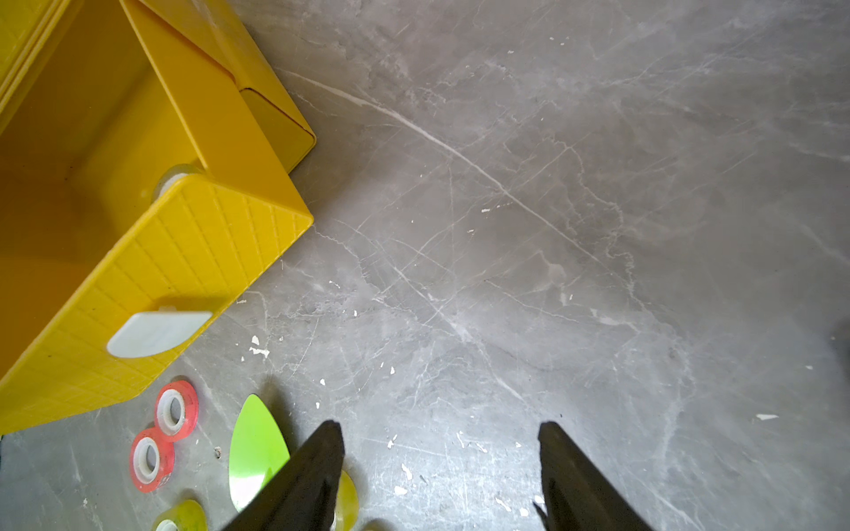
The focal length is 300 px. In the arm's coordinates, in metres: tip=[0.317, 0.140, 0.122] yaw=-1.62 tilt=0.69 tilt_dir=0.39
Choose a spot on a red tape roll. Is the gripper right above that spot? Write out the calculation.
Red tape roll: at (175, 428)
Spot straight below the gripper: (491, 371)
Offset right in the picture ≈ -0.303 m
Offset up in the picture ≈ -0.069 m
Picture right, in the arm's axes = (cos(yaw), sin(yaw)) = (cos(-1.62), sin(-1.62)) = (-0.049, -0.999)
Picture up, in the arm's axes = (-sin(yaw), cos(yaw)) = (0.999, -0.049)
Move = offset right × picture right + offset up × picture up = -0.303 × (-0.049, -0.999) + (-0.069) × (0.999, -0.049) = (-0.054, 0.306) m
New position = tip + move = (0.317, 0.140) + (-0.054, 0.306) = (0.263, 0.446) m
Length of the move = √((-0.054)² + 0.306²) = 0.311 m
Lined up (within 0.02 m)? 0.311 ≥ 0.02, so no
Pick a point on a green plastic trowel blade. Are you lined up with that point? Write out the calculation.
Green plastic trowel blade: at (258, 445)
Spot straight below the gripper: (491, 371)
Offset right in the picture ≈ -0.196 m
Offset up in the picture ≈ -0.069 m
Picture right, in the arm's axes = (cos(yaw), sin(yaw)) = (cos(-1.62), sin(-1.62)) = (-0.049, -0.999)
Picture up, in the arm's axes = (-sin(yaw), cos(yaw)) = (0.999, -0.049)
Move = offset right × picture right + offset up × picture up = -0.196 × (-0.049, -0.999) + (-0.069) × (0.999, -0.049) = (-0.059, 0.199) m
New position = tip + move = (0.317, 0.140) + (-0.059, 0.199) = (0.258, 0.339) m
Length of the move = √((-0.059)² + 0.199²) = 0.208 m
Lined up (within 0.02 m)? 0.208 ≥ 0.02, so no
